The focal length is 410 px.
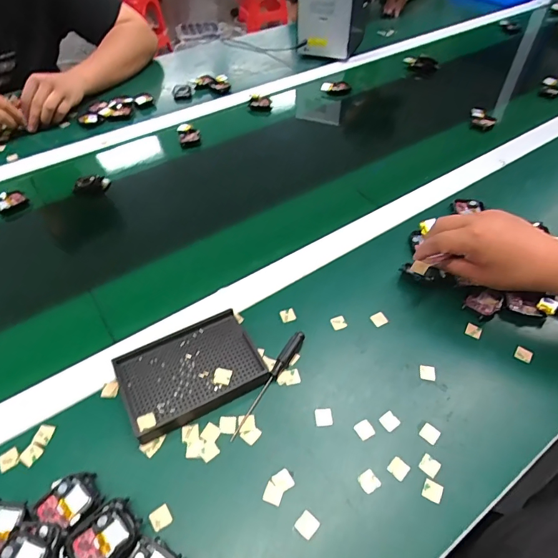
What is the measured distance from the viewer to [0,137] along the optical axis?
75.4 cm

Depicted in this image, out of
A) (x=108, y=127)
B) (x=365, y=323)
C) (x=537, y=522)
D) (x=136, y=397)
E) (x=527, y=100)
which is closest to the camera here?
(x=537, y=522)

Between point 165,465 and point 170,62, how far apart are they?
0.983 m

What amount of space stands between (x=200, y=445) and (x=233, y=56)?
0.941m

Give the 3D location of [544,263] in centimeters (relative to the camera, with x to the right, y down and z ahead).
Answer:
(25.4, -1.5, 39.1)

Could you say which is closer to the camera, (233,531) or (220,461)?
(233,531)

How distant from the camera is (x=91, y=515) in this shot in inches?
12.90

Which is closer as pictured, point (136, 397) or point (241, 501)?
point (241, 501)

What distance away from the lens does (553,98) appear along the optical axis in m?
0.860

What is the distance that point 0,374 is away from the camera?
50.7 cm

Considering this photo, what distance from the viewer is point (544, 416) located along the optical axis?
1.331ft

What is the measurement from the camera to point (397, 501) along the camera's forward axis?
35.4 cm

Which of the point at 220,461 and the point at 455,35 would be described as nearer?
the point at 220,461

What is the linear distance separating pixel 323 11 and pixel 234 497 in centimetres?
98.5

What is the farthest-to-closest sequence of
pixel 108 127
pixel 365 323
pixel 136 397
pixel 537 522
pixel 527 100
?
pixel 527 100
pixel 108 127
pixel 365 323
pixel 136 397
pixel 537 522

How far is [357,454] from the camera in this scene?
14.94 inches

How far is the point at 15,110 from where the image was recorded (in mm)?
724

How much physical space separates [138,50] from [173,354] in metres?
0.768

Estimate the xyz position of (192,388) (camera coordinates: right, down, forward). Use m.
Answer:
(-0.086, 0.109, 0.405)

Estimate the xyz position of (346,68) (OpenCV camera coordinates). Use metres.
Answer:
(0.160, -0.499, 0.969)

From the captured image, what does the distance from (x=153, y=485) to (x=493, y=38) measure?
1.344m

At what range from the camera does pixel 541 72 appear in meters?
2.292

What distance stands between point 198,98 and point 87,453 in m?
0.734
